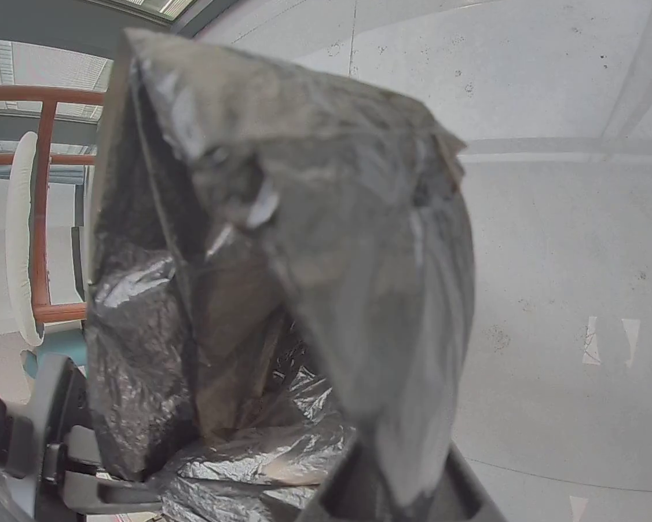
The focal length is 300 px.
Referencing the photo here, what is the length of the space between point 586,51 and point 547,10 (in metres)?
0.079

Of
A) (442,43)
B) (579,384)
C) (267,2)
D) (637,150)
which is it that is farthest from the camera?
(267,2)

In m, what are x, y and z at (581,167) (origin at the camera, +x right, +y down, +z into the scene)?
(0.272, -0.104, 0.239)

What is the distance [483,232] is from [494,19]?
28.8 centimetres

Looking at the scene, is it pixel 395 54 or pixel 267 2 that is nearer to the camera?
pixel 395 54

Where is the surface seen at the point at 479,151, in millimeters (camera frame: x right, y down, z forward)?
(182, -136, 319)

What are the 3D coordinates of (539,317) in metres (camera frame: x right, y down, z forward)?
(0.244, 0.069, 0.287)

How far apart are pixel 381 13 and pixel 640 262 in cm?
51.0

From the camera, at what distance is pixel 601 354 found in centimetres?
23.7

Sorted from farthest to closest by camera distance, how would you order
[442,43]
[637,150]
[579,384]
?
[442,43]
[579,384]
[637,150]

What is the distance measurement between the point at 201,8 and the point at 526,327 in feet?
3.518

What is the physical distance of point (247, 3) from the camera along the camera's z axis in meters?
0.634

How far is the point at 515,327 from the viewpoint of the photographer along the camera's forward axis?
0.308 meters

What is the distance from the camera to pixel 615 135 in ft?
0.680

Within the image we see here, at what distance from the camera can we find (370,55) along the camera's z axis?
0.411 meters

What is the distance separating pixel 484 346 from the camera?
336 millimetres

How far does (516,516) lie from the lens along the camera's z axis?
0.312 m

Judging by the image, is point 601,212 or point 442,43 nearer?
point 601,212

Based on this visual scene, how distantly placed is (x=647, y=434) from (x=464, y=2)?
24.58 inches

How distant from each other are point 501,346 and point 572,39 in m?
0.395

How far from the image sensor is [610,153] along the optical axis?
0.704 feet

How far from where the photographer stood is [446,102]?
34.0 centimetres

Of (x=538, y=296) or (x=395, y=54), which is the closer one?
(x=538, y=296)
